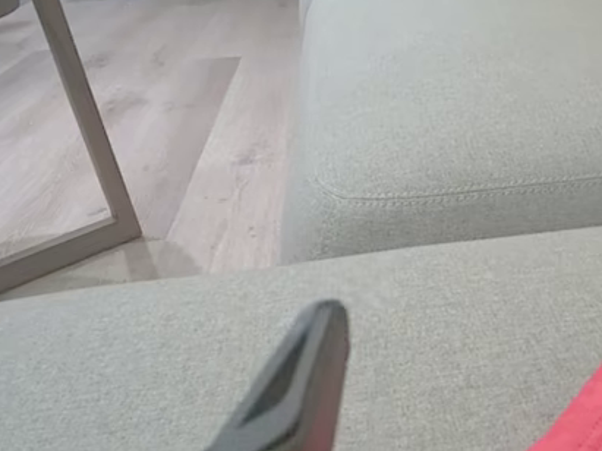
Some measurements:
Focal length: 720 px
**The spot at pixel (592, 355) vs the spot at pixel (383, 239): is the first one nearer the camera?
(A) Yes
(B) No**
(A) Yes

**What depth does the camera see the spot at pixel (227, 82) at?
(A) 103.5 centimetres
(B) 215.3 centimetres**
(B) 215.3 centimetres

**In three-dimensional space, how far apart are the spot at pixel (227, 82) and the spot at pixel (204, 340)?
(A) 184.5 centimetres
(B) 89.4 centimetres
(C) 380.6 centimetres
(D) 785.4 centimetres**
(A) 184.5 centimetres

**Depth of the spot at pixel (204, 340) from the viewer?
(A) 17.1 centimetres
(B) 37.3 centimetres
(C) 3.6 centimetres
(D) 7.9 centimetres**
(B) 37.3 centimetres

**Distance from the spot at pixel (601, 117) to the spot at pixel (592, 355)?
(A) 38.7 centimetres
(B) 57.5 centimetres
(C) 85.6 centimetres
(D) 127.4 centimetres**
(A) 38.7 centimetres

**Tell me how far into the scene the spot at pixel (141, 40) sits, measured from the camera.
(A) 68.9 centimetres
(B) 138.1 centimetres
(C) 34.4 centimetres
(D) 276.8 centimetres**
(D) 276.8 centimetres

